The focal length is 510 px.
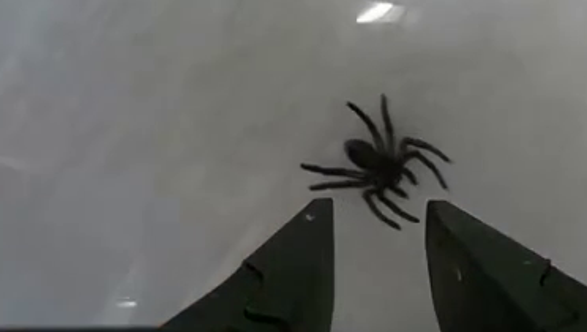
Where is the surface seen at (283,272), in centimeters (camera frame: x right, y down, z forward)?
(-0.1, 1.5, 7.4)

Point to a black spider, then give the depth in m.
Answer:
[376,165], 0.129 m

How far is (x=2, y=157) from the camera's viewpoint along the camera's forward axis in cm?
12.5

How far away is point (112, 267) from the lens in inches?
5.39

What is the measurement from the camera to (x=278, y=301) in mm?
66

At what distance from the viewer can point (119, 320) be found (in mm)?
143

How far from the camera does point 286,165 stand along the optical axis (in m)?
0.128

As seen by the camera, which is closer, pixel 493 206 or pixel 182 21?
pixel 182 21

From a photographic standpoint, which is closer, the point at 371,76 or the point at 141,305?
the point at 371,76

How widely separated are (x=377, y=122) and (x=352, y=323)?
0.060 metres

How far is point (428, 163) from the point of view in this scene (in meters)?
0.129

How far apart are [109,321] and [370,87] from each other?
93mm

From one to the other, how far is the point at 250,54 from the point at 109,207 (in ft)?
0.170

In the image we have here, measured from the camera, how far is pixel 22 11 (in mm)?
112

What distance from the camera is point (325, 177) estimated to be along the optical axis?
0.426 feet

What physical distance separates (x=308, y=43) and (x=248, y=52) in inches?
0.55

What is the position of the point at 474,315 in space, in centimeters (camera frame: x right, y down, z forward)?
(2.8, 2.3, 7.8)
